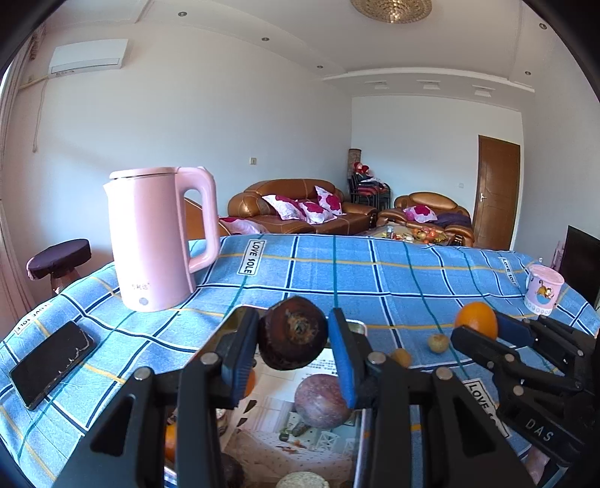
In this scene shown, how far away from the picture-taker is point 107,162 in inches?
55.00

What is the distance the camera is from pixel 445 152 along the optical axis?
10.160ft

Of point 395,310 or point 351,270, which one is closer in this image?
point 395,310

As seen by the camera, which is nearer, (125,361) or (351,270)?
(125,361)

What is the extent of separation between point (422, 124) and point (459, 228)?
2125 millimetres

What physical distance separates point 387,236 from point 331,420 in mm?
1831

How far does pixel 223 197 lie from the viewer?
246.4cm

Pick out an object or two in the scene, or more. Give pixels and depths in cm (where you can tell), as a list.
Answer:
- black phone (51, 364)
- dark brown round fruit (293, 333): 11.0 cm
- pink cup (544, 289)
- purplish round fruit (323, 401): 14.0 cm
- purple-topped stool (58, 259)
- pink kettle (158, 240): 29.0 cm

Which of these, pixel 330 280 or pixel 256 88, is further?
pixel 256 88

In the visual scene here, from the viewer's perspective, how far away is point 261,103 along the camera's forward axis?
8.075ft

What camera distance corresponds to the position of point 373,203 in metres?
3.726

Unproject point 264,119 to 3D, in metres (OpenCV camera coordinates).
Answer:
(-0.371, -1.776, 2.585)

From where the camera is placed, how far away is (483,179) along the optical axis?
279.1 cm

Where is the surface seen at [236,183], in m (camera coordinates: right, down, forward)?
(-0.671, -0.860, 2.548)

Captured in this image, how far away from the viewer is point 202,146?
2.094 metres

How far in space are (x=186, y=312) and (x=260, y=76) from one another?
3.171 m

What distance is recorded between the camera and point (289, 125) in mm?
2915

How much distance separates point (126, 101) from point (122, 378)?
2.357 metres
